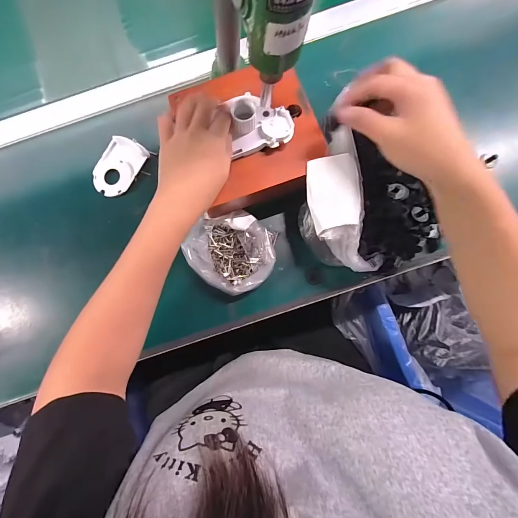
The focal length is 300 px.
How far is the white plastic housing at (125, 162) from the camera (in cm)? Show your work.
Endpoints: (134, 140), (99, 193)
Actual size ≈ 8.8 cm
Size in pixels = √((134 - 99)² + (193 - 140)²) = 64 px
Distance = focal length · actual size / size in pixels = 300 · 8.8 / 64 = 41.2 cm
